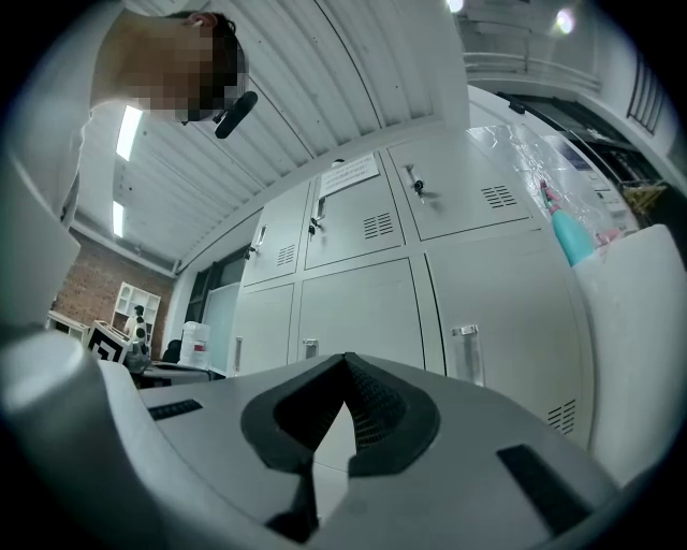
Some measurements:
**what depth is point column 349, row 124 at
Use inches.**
The camera is 45.2 in from point column 349, row 124.

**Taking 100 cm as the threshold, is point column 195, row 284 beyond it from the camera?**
Yep.

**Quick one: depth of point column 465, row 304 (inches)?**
9.2 in or so.

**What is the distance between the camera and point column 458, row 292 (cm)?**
The depth is 24.6 cm.

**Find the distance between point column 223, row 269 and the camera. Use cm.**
About 255.4 cm.

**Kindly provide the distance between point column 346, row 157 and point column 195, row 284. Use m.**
Straight line: 3.775 m.

